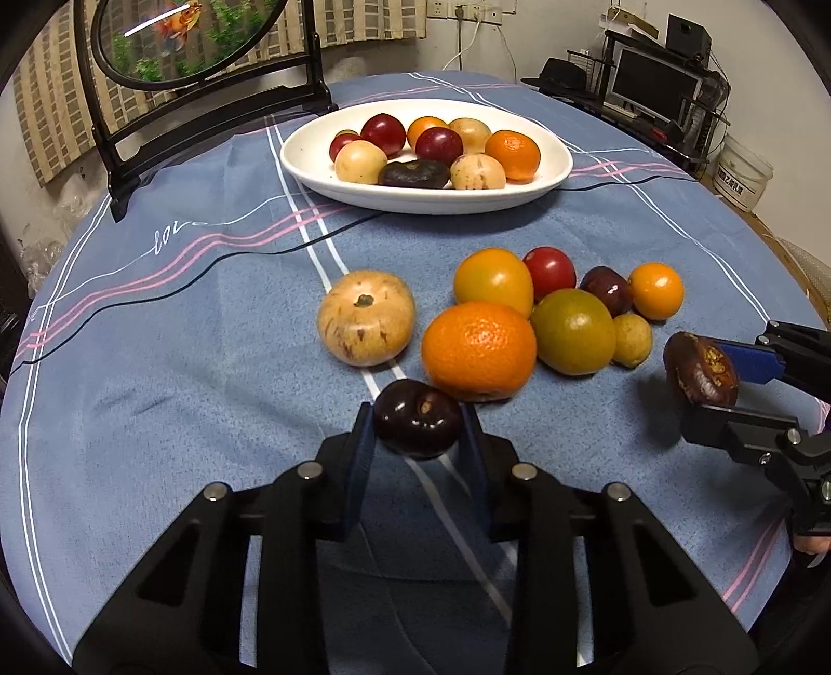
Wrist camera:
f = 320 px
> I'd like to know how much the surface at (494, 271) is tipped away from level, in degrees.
roughly 17 deg
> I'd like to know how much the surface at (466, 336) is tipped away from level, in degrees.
roughly 21 deg
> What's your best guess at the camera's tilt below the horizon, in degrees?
roughly 54 deg
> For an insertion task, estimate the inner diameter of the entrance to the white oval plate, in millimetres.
roughly 244 mm
